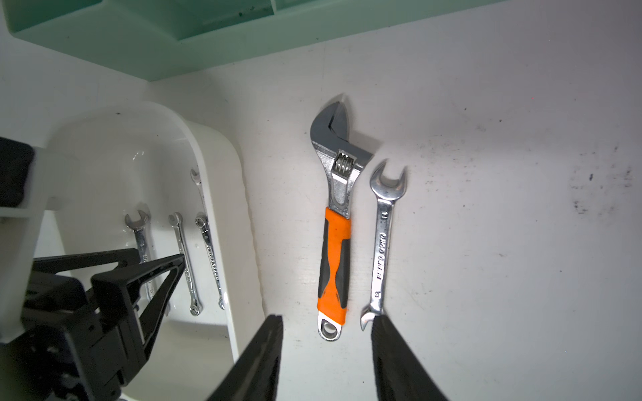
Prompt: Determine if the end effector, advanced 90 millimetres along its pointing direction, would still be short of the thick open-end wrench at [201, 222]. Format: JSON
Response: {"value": true}

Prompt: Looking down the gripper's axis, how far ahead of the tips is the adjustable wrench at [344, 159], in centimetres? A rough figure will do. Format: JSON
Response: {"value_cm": 11}

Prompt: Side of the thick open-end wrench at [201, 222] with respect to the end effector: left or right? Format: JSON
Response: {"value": "left"}

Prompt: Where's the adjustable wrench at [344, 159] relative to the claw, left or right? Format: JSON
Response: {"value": "right"}

